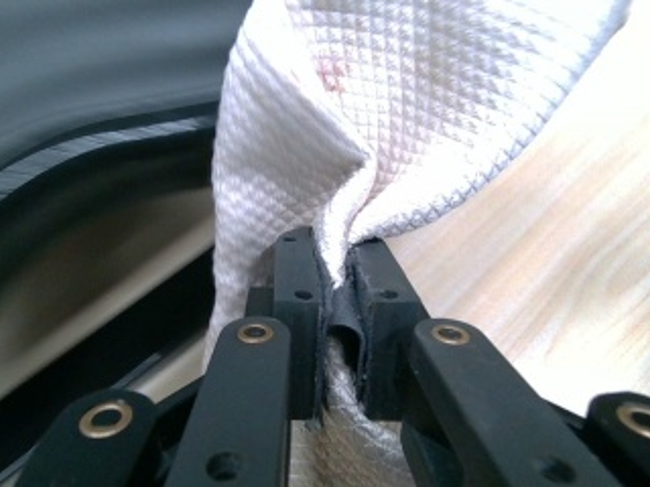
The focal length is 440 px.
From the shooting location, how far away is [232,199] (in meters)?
0.111

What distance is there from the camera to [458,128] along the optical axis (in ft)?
0.338

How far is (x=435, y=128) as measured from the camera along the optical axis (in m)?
0.104

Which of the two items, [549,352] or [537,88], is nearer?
[537,88]

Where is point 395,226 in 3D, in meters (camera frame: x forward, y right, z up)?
(0.106, 0.016, 0.004)

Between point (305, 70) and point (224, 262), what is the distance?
5.3cm

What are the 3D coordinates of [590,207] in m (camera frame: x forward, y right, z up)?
(0.227, 0.130, 0.018)

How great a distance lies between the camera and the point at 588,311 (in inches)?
7.98

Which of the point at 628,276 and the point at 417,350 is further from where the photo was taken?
the point at 628,276

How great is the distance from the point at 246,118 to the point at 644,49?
0.289 meters

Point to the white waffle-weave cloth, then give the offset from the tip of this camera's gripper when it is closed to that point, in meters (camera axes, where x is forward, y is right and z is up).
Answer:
(407, 112), offset (-0.009, 0.018, 0.037)

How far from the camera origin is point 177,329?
0.604ft

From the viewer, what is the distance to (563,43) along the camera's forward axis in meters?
0.098

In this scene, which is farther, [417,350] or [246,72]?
[246,72]

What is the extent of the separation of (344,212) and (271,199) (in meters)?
0.022

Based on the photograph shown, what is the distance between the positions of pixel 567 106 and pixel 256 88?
22.2cm

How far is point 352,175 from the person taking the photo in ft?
0.332

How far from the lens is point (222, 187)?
11.3 centimetres
